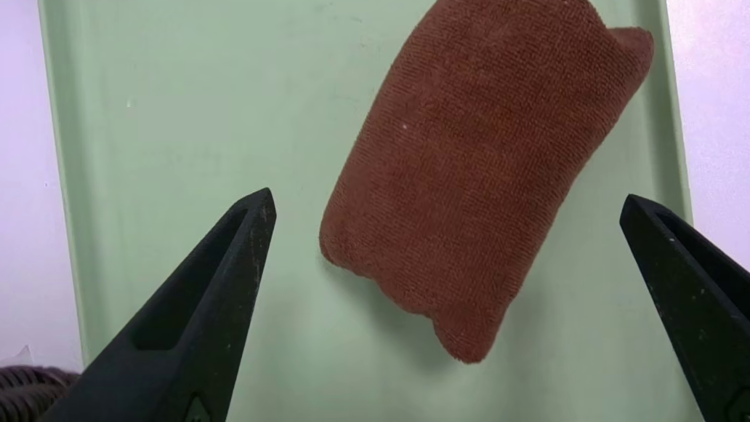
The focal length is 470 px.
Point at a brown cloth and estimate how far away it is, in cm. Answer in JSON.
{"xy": [514, 76], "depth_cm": 13.7}
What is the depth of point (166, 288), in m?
0.086
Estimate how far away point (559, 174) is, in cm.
14.4
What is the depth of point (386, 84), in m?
0.157
